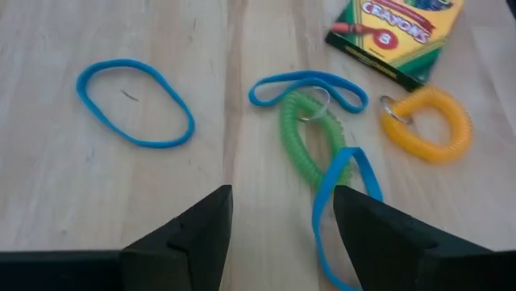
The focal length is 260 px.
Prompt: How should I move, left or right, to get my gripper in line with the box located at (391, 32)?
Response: The box located at (391, 32) lies to the gripper's right.

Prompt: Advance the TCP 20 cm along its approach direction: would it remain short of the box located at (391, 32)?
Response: no

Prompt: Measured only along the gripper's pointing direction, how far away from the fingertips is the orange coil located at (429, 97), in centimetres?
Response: Along the gripper's pointing direction, the orange coil located at (429, 97) lies ahead of the fingertips by 7.2 cm.

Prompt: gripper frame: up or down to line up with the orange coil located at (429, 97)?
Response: To aim directly at the orange coil located at (429, 97), the end effector must shift, in its own frame, up.

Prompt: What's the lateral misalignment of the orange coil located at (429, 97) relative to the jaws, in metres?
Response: Seen from the wrist camera, the orange coil located at (429, 97) is offset from the fingertips by 0.099 m to the right.

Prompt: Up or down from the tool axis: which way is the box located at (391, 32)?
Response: In the gripper's own frame, the vertical direction toward the box located at (391, 32) is up.

